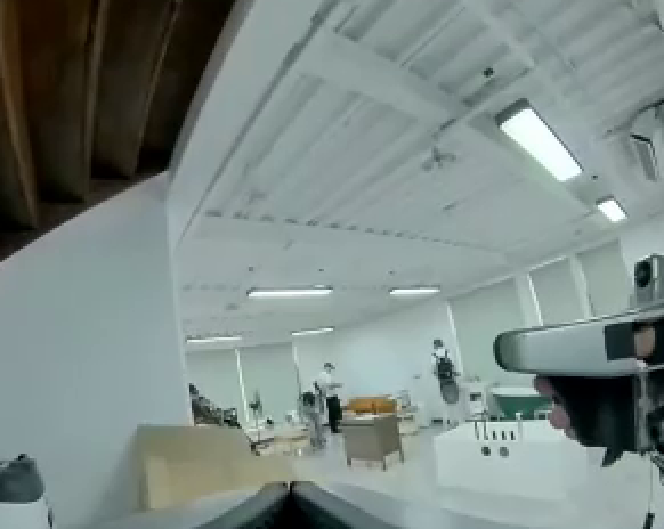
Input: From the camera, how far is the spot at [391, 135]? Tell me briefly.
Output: The spot at [391, 135] has a depth from the camera of 86.6 in.
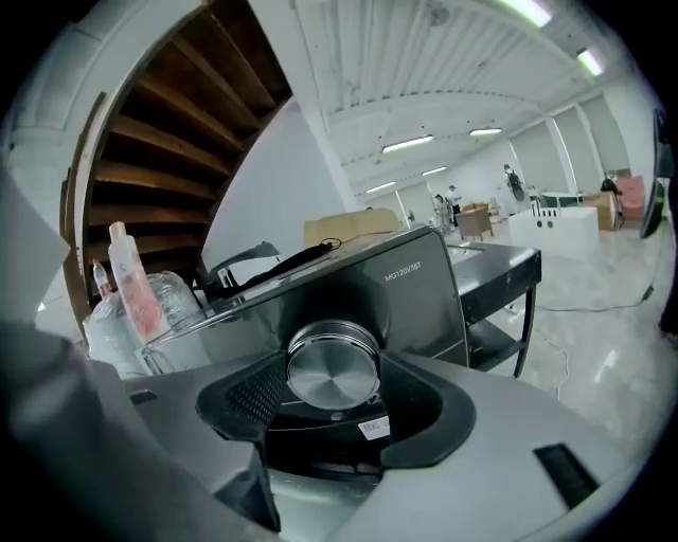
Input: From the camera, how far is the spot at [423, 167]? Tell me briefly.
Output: The spot at [423, 167] has a depth from the camera of 157.3 in.
